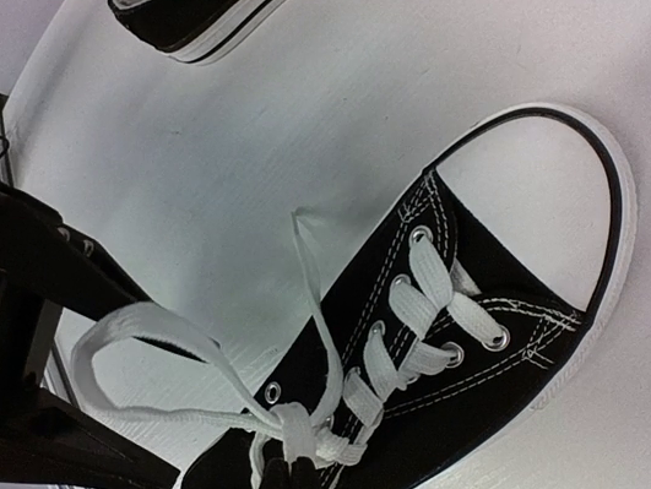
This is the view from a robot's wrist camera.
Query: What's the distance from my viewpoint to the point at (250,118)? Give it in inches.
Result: 8.8
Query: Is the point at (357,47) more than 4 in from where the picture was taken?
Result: Yes
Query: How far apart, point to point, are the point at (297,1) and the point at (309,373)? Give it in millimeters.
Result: 201
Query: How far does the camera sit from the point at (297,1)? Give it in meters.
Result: 0.219
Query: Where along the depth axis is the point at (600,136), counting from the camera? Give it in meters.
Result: 0.111
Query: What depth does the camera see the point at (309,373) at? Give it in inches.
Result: 6.0
